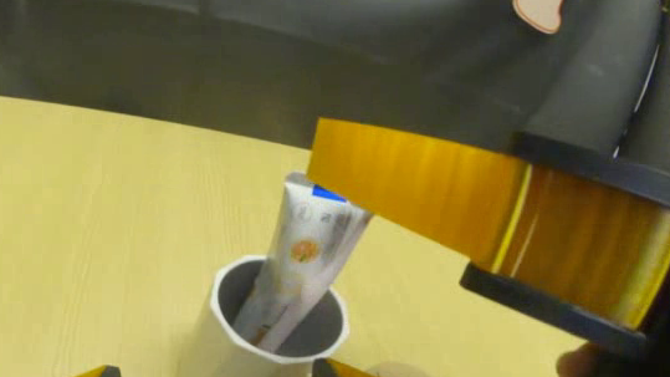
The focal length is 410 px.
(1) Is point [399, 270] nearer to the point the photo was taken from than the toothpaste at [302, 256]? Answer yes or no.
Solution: No.
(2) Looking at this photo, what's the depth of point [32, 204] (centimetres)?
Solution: 32.0 cm.
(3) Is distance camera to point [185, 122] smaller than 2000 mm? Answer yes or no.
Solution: Yes.
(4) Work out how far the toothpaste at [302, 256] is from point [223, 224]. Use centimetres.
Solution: 25.0 cm.
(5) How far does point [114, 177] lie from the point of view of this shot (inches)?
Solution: 16.7 in.
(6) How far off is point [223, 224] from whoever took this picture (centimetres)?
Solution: 43.9 cm.
